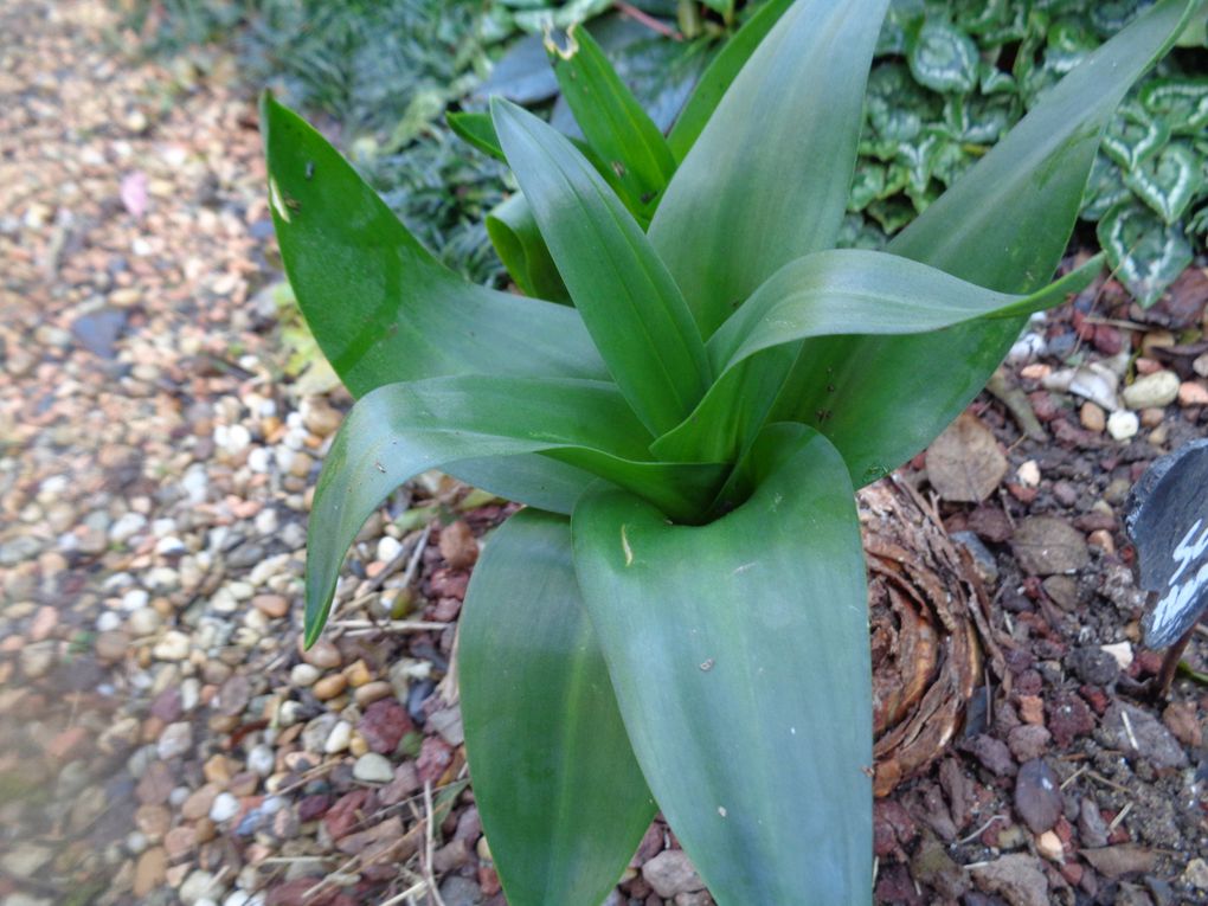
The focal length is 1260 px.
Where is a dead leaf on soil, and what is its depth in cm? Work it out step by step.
Position in the image: (965, 462)
Opposite edges: (963, 501), (968, 413)
Apparent size = sqrt((968 - 963)**2 + (501 - 413)**2) = 88 px
Actual size ~ 3.5 cm
Depth = focal length * actual size / apparent size = 1260 * 3.5 / 88 = 50.1 cm
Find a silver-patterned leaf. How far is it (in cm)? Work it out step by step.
Position in the image: (1143, 250)
Opposite edges: (1115, 206), (1167, 286)
Apparent size = sqrt((1167 - 1115)**2 + (286 - 206)**2) = 95 px
Actual size ~ 3.9 cm
Depth = focal length * actual size / apparent size = 1260 * 3.9 / 95 = 51.7 cm
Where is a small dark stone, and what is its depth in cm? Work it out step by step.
Position in the image: (1038, 796)
Opposite edges: (1034, 759), (1041, 833)
Apparent size = sqrt((1041 - 1034)**2 + (833 - 759)**2) = 74 px
Actual size ~ 2.4 cm
Depth = focal length * actual size / apparent size = 1260 * 2.4 / 74 = 40.9 cm
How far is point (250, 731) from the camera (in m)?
0.48
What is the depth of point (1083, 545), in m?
0.46
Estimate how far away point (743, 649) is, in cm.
29.7
